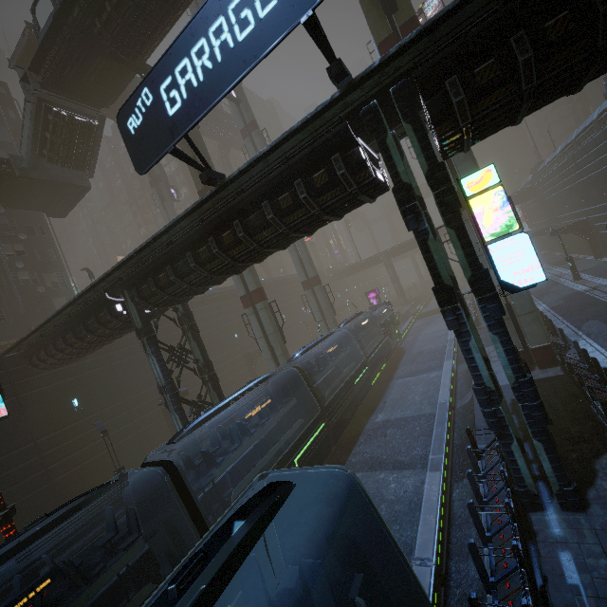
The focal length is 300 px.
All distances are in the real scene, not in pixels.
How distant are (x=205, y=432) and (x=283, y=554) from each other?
2535 centimetres

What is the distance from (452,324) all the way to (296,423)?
30.1 ft

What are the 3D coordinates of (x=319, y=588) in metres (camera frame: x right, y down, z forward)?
(0.21, 3.76, 4.00)

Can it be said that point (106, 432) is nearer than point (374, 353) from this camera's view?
Yes

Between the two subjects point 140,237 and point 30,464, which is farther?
point 140,237

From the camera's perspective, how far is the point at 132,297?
555 inches

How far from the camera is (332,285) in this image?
68000 millimetres

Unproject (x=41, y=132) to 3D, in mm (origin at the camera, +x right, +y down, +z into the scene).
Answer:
(-20454, -13352, 23672)

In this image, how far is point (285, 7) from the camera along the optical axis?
623 centimetres

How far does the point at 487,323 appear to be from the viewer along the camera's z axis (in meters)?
7.99

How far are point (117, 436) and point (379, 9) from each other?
108ft

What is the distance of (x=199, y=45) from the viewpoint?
7320 mm

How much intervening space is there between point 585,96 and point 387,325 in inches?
2303

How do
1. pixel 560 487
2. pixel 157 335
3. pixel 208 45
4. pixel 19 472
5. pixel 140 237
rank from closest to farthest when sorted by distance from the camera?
1. pixel 208 45
2. pixel 560 487
3. pixel 19 472
4. pixel 157 335
5. pixel 140 237

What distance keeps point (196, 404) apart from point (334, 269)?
201 ft

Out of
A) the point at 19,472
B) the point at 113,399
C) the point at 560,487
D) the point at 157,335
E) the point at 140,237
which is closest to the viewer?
the point at 560,487

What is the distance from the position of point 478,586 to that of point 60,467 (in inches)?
970

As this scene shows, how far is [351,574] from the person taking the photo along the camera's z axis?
4809 millimetres

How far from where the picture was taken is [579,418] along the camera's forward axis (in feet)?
36.4

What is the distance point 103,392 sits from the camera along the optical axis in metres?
24.2

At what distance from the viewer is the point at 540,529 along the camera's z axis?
306 inches

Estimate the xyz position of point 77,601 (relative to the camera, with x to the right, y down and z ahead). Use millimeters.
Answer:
(-4888, 6446, 6559)

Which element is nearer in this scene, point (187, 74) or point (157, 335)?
point (187, 74)
